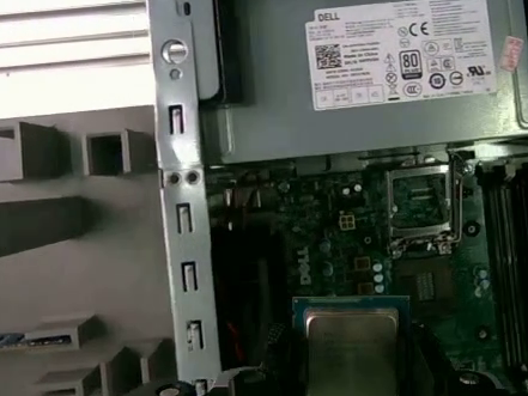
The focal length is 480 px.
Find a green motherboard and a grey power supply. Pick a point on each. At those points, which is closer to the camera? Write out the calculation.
Green motherboard: pixel (338, 221), depth ~ 33.7 cm
Grey power supply: pixel (362, 67), depth ~ 19.8 cm
Comparison: 19.8 < 33.7
Closer to the camera: grey power supply
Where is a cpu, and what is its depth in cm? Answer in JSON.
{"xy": [352, 355], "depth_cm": 14.5}
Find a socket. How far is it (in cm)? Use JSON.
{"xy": [422, 205], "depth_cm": 33.9}
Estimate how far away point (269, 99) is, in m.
0.197
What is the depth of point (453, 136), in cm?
19.9
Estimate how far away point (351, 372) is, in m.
0.145
